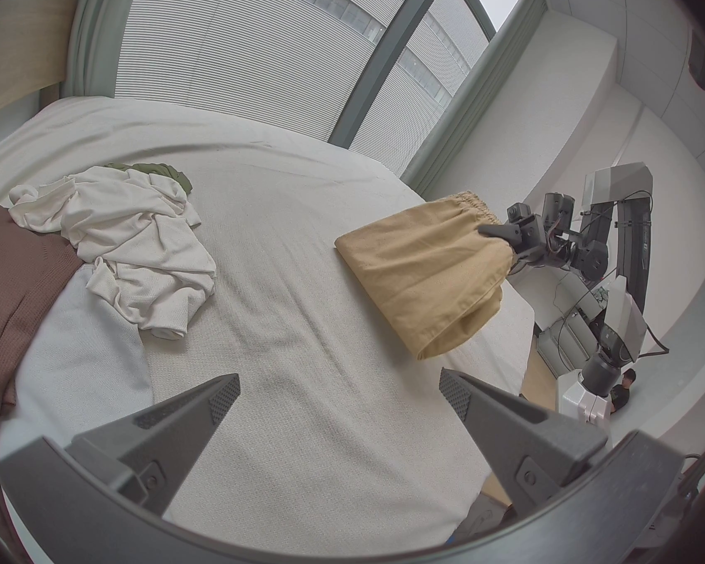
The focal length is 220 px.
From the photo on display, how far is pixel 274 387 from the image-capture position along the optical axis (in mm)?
190

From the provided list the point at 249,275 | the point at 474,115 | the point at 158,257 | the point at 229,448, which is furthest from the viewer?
the point at 474,115

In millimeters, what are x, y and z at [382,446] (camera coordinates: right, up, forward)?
(35, -176, 199)

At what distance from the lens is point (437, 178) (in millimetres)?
1831

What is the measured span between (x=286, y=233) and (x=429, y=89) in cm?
172.6

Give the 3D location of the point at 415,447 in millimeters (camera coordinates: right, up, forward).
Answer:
(76, -193, 212)

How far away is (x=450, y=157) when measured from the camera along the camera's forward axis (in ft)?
5.55

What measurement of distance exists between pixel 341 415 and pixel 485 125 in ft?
7.66

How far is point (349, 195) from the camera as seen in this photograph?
629 millimetres

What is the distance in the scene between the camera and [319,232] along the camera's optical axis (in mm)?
407

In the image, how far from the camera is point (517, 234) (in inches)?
11.10

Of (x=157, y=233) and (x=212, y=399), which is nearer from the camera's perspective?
(x=212, y=399)

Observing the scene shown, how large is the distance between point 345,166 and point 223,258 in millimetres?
798

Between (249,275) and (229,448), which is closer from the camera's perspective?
(229,448)

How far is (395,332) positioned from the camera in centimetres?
33.0

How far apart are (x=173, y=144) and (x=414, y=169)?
68.38 inches

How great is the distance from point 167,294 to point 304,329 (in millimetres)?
157

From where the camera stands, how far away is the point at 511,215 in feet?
1.03

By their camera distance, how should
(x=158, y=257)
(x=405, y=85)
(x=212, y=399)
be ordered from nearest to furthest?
(x=212, y=399)
(x=158, y=257)
(x=405, y=85)

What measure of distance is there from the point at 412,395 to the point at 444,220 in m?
0.26

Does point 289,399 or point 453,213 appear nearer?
point 289,399

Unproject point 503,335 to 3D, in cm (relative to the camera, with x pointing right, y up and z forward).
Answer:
(41.8, -15.2, 52.4)

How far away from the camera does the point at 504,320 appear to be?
59.5cm
